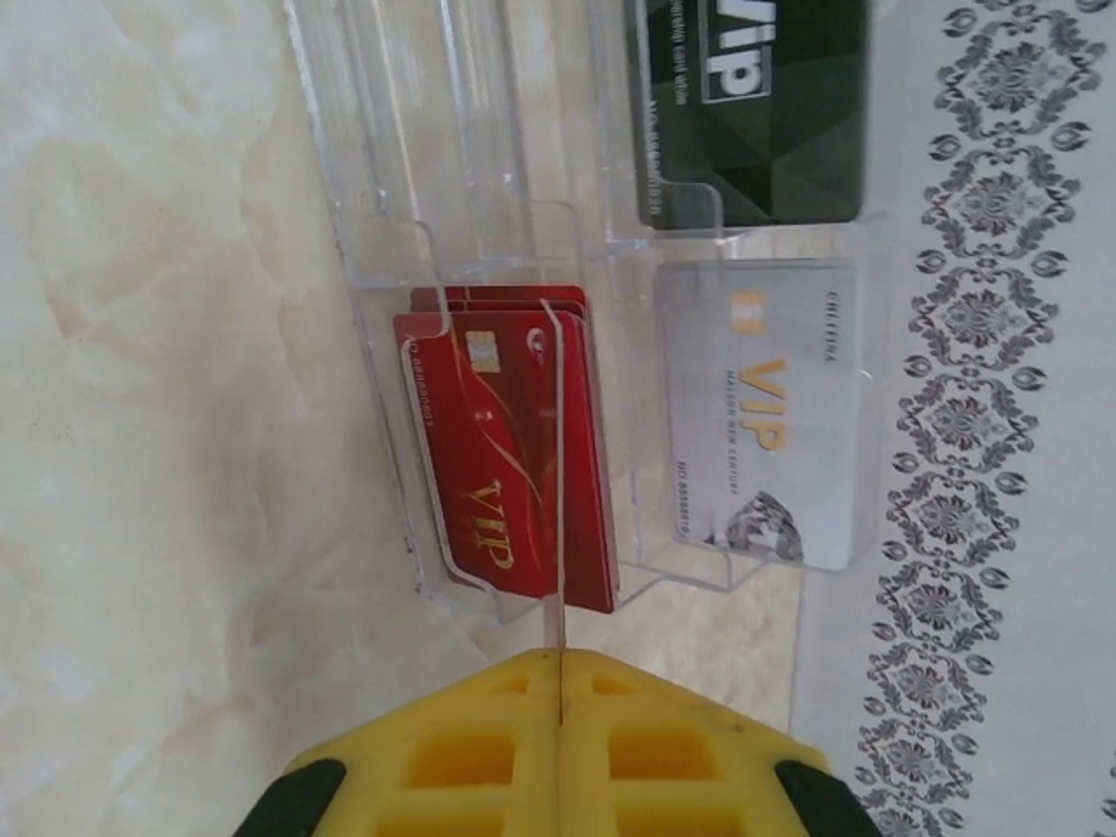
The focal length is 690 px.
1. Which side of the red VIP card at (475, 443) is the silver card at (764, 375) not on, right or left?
left
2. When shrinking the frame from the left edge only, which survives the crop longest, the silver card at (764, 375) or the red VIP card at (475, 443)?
the silver card
